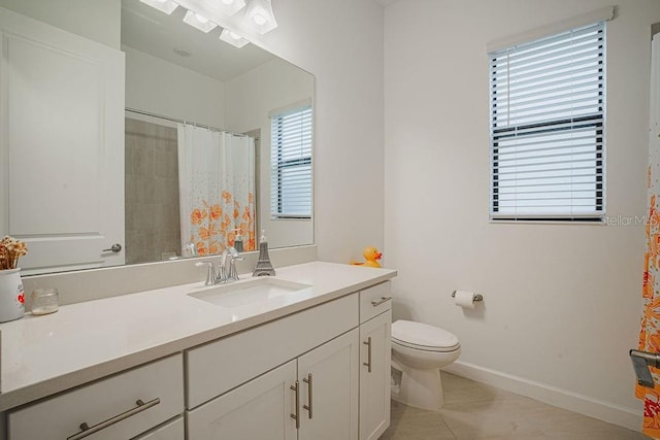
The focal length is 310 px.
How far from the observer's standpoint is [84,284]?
102cm

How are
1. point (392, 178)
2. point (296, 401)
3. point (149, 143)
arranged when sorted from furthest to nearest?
point (392, 178) > point (149, 143) > point (296, 401)

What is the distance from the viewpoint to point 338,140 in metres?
2.14

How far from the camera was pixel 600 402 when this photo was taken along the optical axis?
5.76ft

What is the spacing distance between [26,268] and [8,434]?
0.62 m

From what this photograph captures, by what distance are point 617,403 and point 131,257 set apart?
2556 mm

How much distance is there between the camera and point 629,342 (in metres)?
1.68

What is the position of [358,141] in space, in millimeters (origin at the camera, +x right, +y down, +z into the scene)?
(214, -590, 2326)

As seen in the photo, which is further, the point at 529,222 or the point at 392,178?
the point at 392,178

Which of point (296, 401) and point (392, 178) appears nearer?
point (296, 401)

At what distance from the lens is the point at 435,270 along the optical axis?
2342 millimetres

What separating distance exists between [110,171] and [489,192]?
212cm

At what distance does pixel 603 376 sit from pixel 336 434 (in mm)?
1620

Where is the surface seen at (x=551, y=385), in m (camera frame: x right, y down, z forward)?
(1.37, 1.03, 1.91)

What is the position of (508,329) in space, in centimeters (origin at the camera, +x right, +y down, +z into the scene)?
(119, 73, 205)

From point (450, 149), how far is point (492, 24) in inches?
33.5

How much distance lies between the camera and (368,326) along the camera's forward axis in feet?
4.60

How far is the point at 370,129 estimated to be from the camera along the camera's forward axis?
2.46 m

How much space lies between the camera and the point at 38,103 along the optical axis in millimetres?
951

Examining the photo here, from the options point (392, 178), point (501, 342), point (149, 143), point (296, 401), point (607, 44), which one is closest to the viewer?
point (296, 401)

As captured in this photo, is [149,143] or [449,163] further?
[449,163]

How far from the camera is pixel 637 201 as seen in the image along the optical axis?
1.64 metres

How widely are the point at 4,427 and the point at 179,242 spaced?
32.8 inches
